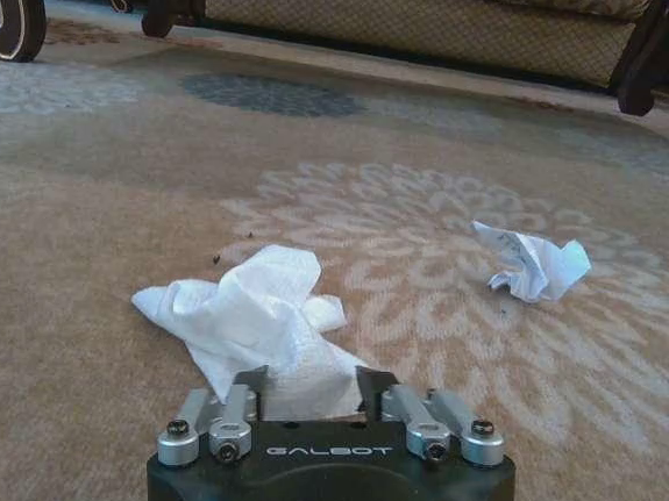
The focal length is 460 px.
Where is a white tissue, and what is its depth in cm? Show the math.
Pixel: (546, 269)
Edge pixels: (521, 298), (533, 236)
Size in the image = √((533 - 521)² + (298 - 236)²) = 63 px
Physical size ≈ 5.0 cm
Distance from the camera = focal length × physical size / size in the image = 460 × 5.0 / 63 = 36.5 cm
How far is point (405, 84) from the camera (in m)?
1.27
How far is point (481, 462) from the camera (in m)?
0.12
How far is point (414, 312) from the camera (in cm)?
31.9
